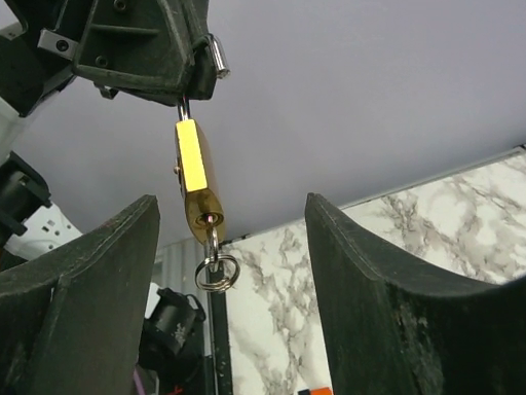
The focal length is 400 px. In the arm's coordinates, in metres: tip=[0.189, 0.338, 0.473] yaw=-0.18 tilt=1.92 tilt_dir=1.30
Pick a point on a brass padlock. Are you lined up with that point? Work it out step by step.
Brass padlock: pixel (202, 207)
Where the gripper would land if lowered vertically: (231, 203)
Gap right in the image ~ -0.006 m
Gap up in the image ~ -0.015 m
Image right, in the arm's axes = (cos(yaw), sin(yaw)) = (cos(-0.18), sin(-0.18)) = (0.984, -0.179)
Image up, in the arm's axes = (-sin(yaw), cos(yaw)) = (0.179, 0.984)
Move = gap right * image right + gap up * image up = -0.006 * (0.984, -0.179) + (-0.015) * (0.179, 0.984) = (-0.009, -0.014) m
Target = tip + move = (0.189, 0.338) + (-0.009, -0.014) = (0.180, 0.324) m
Distance to move = sqrt((-0.009)**2 + (-0.014)**2) = 0.017 m
Lined up (within 0.02 m)? 0.017 < 0.02, so yes
